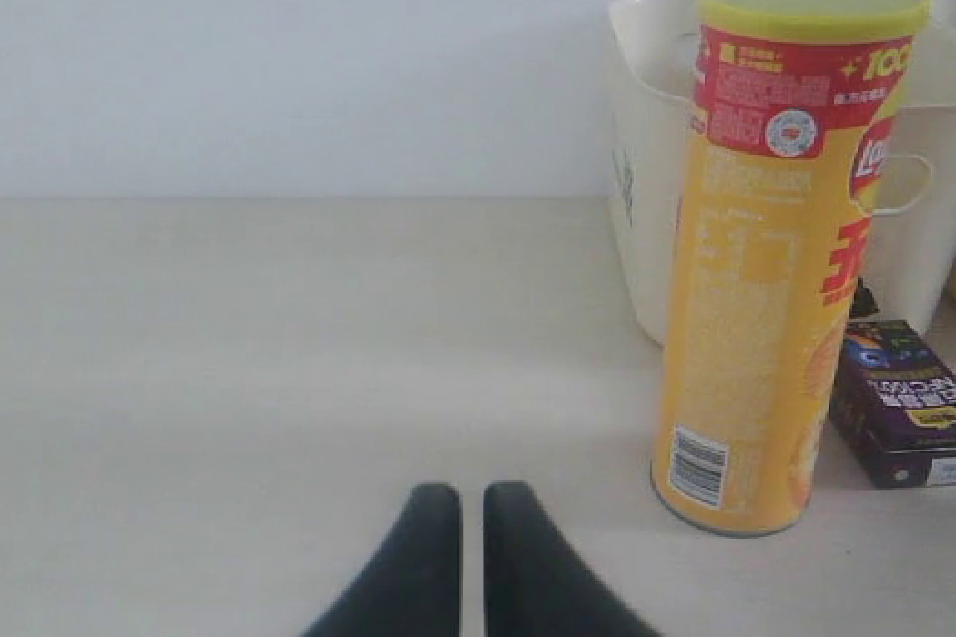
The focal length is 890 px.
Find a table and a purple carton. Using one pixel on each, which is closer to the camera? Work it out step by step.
Table: at (172, 343), depth ≈ 51.0 cm
Purple carton: at (913, 428), depth ≈ 37.0 cm
Compare the depths: 37.0 < 51.0
Closer: purple carton
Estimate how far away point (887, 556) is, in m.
0.356
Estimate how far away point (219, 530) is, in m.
0.380
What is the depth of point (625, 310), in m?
0.528
